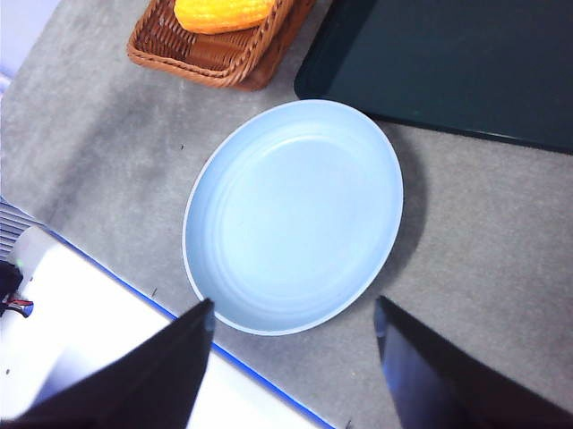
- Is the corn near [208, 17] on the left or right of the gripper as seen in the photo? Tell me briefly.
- For alignment with the corn near [208, 17], the direction of travel is left.
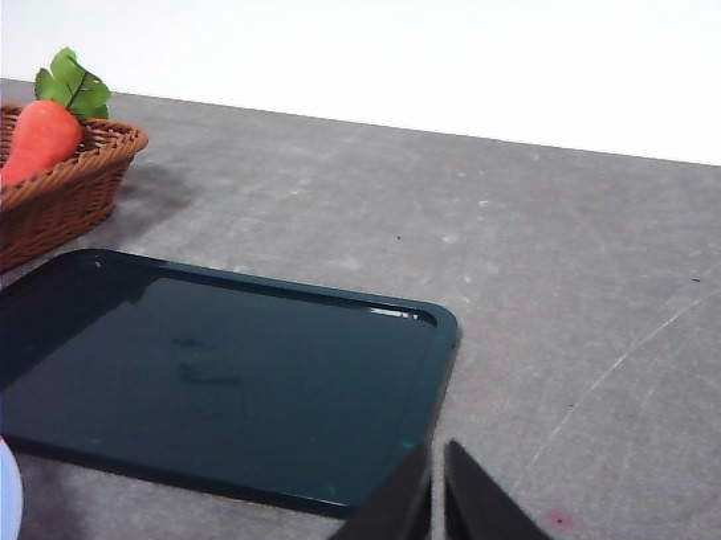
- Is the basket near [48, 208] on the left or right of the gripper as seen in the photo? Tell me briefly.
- For alignment with the basket near [48, 208], the direction of travel is left.
